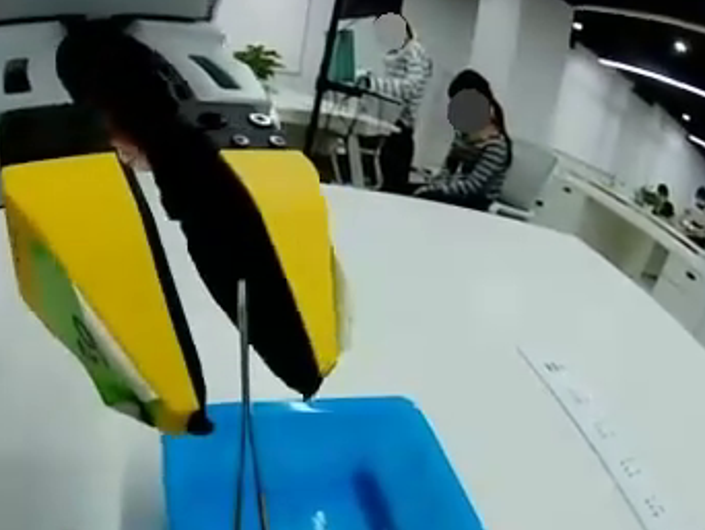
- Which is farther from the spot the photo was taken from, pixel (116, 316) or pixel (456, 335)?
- Pixel (456, 335)
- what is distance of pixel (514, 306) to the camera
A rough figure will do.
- 0.50 m
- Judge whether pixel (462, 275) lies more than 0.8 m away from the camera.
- No
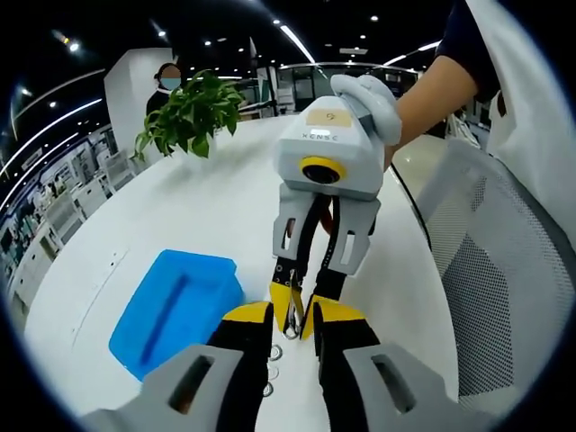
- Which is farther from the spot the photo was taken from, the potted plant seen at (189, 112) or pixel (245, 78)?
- Pixel (245, 78)
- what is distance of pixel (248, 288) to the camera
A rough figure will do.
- 0.23 m
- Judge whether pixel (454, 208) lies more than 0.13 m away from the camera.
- Yes
